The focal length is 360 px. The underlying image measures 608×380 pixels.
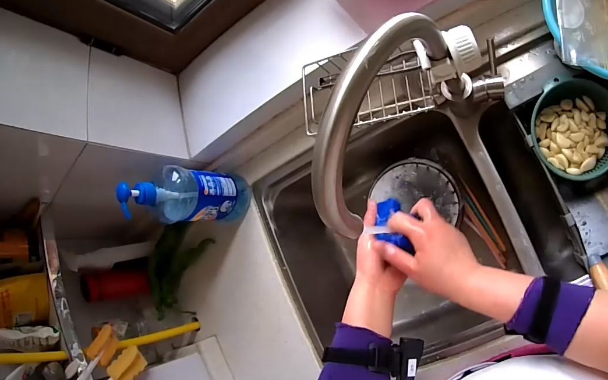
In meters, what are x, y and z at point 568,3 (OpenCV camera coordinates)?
(0.358, -0.270, 0.353)

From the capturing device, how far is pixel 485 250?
666 mm

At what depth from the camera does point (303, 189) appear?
2.561ft

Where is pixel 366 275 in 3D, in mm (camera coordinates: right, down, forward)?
(79, 113, 457)

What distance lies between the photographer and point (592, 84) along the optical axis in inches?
16.25

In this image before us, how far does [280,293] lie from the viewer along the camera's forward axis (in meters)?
0.67

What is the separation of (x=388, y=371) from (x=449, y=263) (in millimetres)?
158

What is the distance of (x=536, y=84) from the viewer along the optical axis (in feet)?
1.52

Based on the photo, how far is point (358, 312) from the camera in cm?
43.8

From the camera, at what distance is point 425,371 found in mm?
511

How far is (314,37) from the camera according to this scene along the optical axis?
55.0 cm

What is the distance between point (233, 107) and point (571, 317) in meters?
0.59

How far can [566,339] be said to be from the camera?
0.873ft

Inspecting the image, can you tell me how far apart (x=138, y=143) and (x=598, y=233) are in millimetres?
820

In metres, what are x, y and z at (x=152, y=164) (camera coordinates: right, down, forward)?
(-0.393, -0.057, 0.858)
